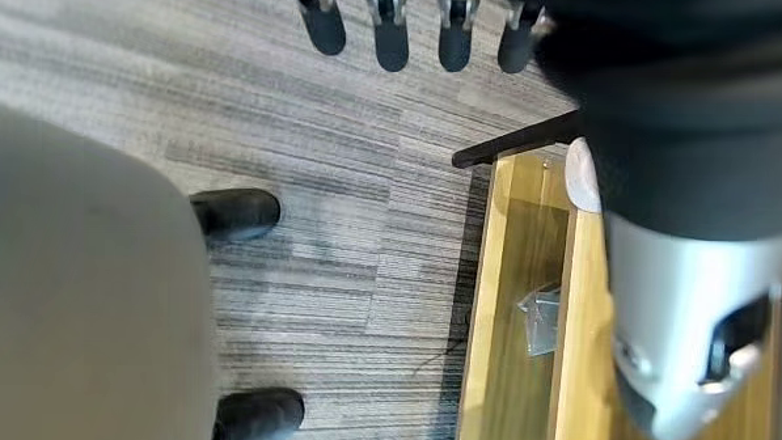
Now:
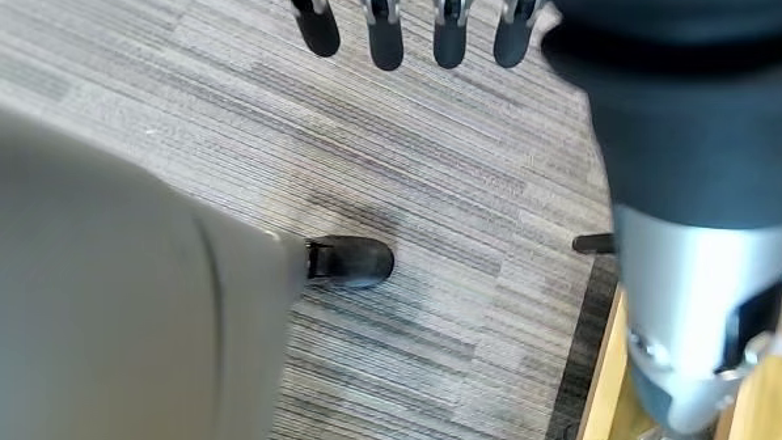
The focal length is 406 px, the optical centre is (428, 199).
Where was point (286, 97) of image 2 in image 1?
[111, 45]
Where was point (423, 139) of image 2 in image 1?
[287, 77]
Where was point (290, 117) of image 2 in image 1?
[120, 67]
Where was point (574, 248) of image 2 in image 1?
[453, 163]
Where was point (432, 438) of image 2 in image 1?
[351, 352]
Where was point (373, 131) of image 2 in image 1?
[228, 74]
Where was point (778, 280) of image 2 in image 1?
on the gripper
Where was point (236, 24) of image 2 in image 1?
out of view
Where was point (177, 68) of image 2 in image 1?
out of view
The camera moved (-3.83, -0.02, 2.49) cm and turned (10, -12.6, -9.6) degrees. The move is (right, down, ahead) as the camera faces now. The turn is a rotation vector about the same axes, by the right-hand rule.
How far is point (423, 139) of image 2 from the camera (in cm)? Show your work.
Same point in image 1: (287, 77)
Lens distortion: small
With the camera's turn undone = (287, 77) rotated by (-10, 12.6, 9.6) degrees = (399, 142)
Disparity in x = 399 - 423 = -24 px
Pixels from centre = 399 - 428 = -29 px
Depth = (focal length * move right - pixels from centre * move ahead) / disparity = (406 * (-3.83) - (-29) * 2.49) / (-24) = (-1554.98 - (-72.21)) / (-24) = -1482.77 / (-24) = 61.8 cm
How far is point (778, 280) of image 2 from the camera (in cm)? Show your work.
Same point in image 1: it moves with the camera, so can't triangulate
Estimated depth ≈ 7.6 cm
